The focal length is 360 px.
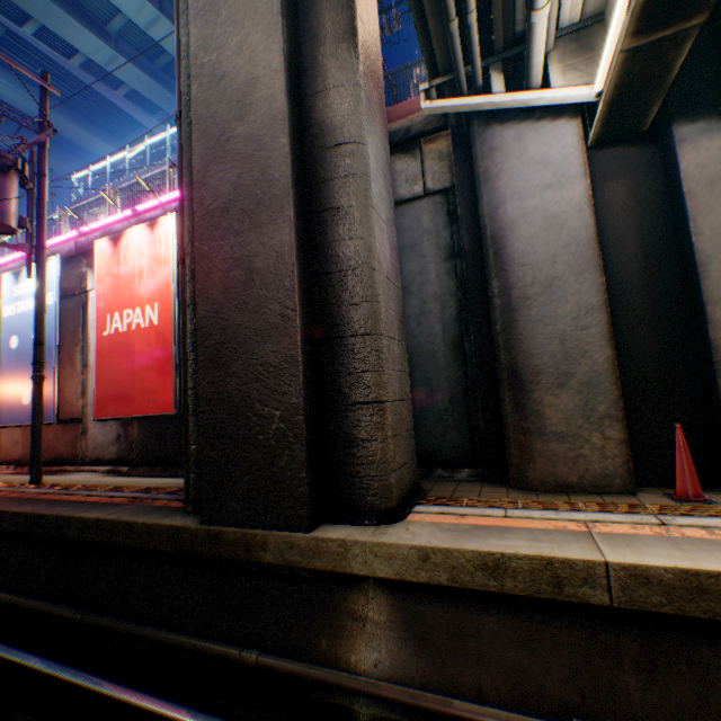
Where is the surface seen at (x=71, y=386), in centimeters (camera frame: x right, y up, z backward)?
(-799, -73, -997)

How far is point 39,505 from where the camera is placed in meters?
6.00

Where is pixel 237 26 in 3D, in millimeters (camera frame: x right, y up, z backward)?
(-1625, 4401, -4750)

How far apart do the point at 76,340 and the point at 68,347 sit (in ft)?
1.28

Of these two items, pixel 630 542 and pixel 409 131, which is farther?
pixel 409 131

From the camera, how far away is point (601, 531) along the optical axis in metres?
3.32

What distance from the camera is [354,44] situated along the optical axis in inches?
183

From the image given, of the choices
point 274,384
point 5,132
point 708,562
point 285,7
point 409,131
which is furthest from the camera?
point 5,132

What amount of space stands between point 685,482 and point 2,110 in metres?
24.8

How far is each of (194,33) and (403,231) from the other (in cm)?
412

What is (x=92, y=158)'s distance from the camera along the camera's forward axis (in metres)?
42.2

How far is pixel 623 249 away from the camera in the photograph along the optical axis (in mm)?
4801

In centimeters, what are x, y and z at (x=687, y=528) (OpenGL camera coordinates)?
(293, -151, -323)

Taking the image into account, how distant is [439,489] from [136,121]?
48687mm

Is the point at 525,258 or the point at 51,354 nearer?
the point at 525,258

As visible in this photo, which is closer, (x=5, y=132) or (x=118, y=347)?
(x=118, y=347)

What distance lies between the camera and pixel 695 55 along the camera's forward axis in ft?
14.3

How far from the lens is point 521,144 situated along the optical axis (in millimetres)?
5047

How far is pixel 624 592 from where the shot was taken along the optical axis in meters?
2.72

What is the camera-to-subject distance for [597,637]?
275 cm

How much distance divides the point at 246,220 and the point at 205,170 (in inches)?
42.0

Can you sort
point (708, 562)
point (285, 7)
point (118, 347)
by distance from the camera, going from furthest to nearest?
point (118, 347)
point (285, 7)
point (708, 562)

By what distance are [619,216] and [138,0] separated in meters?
34.9
